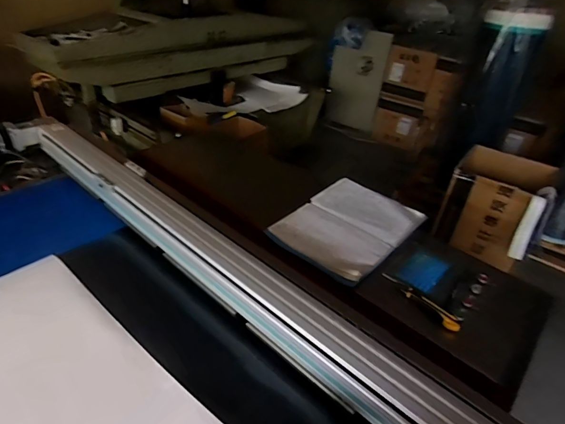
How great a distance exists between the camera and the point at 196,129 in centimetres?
221.6

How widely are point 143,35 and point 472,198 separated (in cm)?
203.1

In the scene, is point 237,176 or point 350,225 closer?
point 350,225

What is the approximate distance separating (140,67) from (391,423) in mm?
2276

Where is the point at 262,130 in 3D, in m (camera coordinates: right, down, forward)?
(-0.127, -0.506, 2.320)

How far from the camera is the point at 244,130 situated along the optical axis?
2.367 meters

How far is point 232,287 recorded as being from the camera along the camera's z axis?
782 millimetres

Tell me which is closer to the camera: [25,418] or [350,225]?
[25,418]

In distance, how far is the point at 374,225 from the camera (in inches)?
45.53

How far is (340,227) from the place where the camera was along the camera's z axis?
114.9 cm

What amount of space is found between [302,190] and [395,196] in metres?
1.048

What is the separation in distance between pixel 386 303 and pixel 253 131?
166.3 cm

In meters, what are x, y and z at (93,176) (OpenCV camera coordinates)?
(-0.546, -0.103, 1.057)

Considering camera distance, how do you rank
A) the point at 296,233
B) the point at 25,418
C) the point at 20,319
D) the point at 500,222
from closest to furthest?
the point at 25,418 → the point at 20,319 → the point at 296,233 → the point at 500,222

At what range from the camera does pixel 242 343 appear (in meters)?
0.840

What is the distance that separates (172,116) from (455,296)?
175.7 cm

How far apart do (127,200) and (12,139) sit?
57.6 centimetres

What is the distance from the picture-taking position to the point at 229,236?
0.893 m

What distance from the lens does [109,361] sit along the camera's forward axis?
72.0cm

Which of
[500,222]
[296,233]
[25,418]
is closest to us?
[25,418]

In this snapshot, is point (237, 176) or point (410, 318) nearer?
point (410, 318)

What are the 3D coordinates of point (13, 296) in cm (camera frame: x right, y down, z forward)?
(-60.5, 19.0, 82.2)

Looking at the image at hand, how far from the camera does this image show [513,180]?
7.578ft
